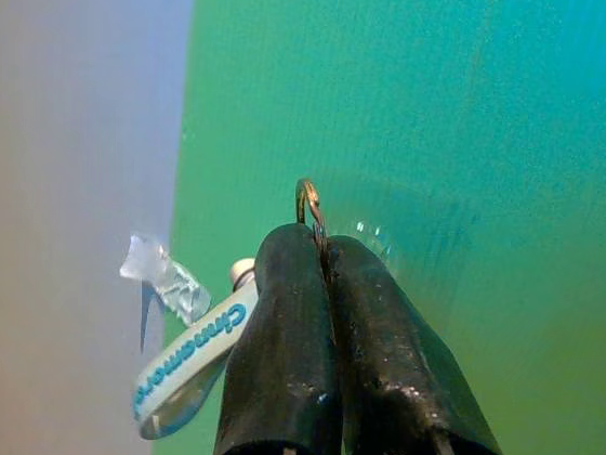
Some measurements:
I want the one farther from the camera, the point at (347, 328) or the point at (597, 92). The point at (597, 92) is the farther one.
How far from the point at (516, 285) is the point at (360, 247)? 4.1 cm or so.
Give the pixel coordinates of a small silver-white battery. I'd need a view that shows the small silver-white battery, and this one doesn't.
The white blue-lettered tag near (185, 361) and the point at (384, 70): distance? Around 9.2 cm, point to point.
